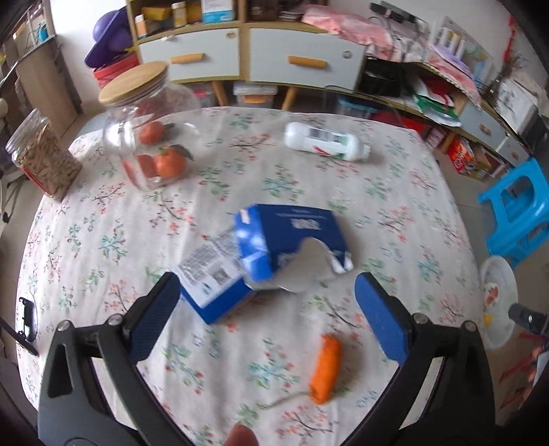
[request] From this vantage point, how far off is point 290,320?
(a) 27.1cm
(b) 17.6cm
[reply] b
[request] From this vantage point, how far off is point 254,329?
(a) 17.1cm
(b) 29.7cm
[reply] a
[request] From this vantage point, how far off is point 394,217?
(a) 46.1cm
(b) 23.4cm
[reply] b
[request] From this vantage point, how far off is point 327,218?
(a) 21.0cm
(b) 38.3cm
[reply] a
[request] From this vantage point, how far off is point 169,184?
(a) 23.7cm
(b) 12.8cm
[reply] a
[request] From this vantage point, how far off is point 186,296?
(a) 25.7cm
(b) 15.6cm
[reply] b
